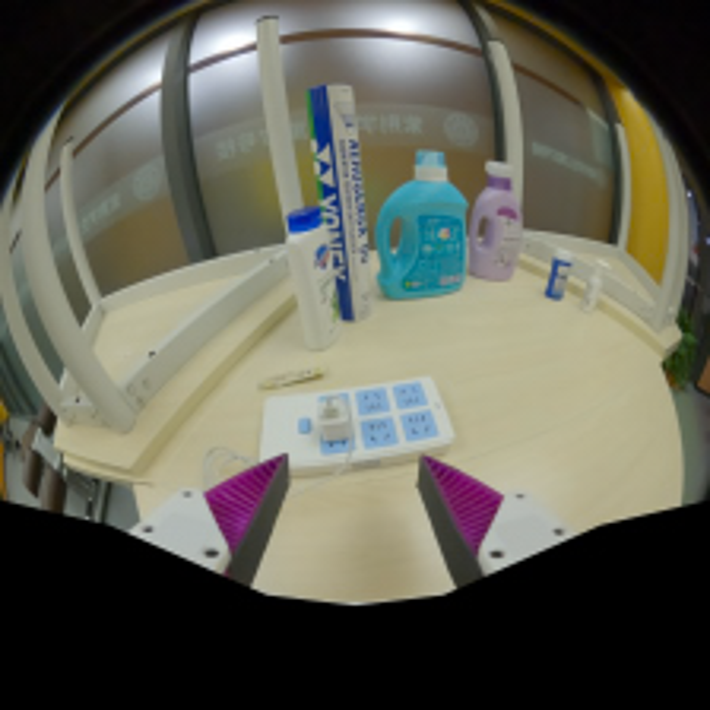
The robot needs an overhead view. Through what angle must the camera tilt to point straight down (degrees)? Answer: Around 49 degrees.
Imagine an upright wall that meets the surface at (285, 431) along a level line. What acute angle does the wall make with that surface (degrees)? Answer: Around 88 degrees.
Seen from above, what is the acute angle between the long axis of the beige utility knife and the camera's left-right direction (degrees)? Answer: Around 11 degrees.
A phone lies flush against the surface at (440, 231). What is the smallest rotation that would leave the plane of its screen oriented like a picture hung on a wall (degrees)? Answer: Around 4 degrees.
